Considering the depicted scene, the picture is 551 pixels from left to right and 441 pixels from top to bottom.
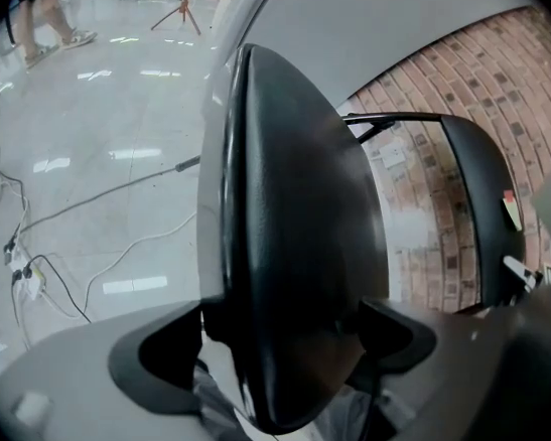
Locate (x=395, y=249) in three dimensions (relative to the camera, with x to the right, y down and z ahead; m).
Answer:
(0.453, 0.106, 0.481)

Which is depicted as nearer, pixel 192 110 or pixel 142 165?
pixel 142 165

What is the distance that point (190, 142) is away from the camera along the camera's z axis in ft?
1.68

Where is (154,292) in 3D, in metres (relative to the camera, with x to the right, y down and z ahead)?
(-0.367, 0.215, 0.364)

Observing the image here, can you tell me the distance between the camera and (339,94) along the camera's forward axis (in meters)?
0.51

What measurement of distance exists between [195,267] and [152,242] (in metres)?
0.16

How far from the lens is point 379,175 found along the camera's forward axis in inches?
20.51

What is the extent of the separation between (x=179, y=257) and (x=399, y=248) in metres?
0.76

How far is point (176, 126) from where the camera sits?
491mm

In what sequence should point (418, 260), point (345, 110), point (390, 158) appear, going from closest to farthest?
point (418, 260)
point (390, 158)
point (345, 110)

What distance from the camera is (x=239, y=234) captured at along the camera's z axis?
0.265ft

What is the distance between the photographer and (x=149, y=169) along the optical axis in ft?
1.39

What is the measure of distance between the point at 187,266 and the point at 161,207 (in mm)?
208

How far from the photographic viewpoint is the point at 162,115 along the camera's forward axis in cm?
46.5

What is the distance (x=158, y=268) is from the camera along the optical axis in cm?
38.8

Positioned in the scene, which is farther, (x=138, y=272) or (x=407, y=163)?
(x=407, y=163)

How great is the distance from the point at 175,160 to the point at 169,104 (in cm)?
29.4

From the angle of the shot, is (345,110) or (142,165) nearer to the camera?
(142,165)

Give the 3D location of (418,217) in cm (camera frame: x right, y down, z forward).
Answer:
(49.4, -1.3, 41.0)

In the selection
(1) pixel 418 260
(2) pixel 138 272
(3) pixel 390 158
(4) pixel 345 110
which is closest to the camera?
(2) pixel 138 272

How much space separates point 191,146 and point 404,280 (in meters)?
0.95

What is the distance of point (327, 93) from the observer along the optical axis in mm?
501

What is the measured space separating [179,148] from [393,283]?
3.169ft
